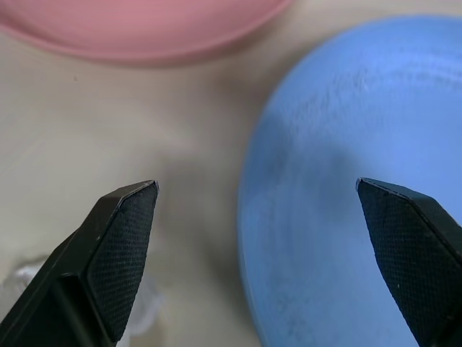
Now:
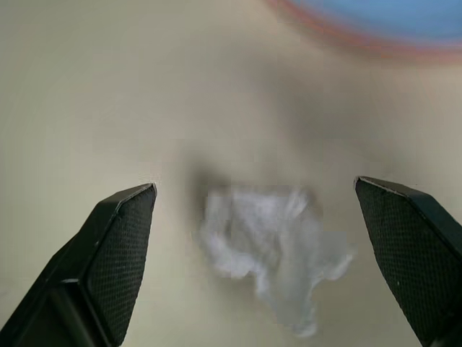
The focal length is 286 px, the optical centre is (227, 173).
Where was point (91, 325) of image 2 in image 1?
on the gripper
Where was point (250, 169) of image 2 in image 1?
hidden
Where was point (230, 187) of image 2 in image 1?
hidden
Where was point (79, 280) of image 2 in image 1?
on the gripper
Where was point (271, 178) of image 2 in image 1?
hidden
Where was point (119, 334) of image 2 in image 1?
on the gripper
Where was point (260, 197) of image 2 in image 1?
hidden
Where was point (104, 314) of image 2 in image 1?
on the gripper
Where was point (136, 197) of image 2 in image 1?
on the gripper
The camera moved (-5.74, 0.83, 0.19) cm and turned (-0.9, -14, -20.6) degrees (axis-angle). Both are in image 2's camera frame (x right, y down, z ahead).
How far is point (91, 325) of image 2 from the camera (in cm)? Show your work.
Same point in image 1: it moves with the camera, so can't triangulate
Depth by eye ≈ 5.8 cm
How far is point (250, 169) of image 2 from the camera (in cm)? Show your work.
Same point in image 1: hidden, so can't triangulate
Depth by eye ≈ 15.3 cm
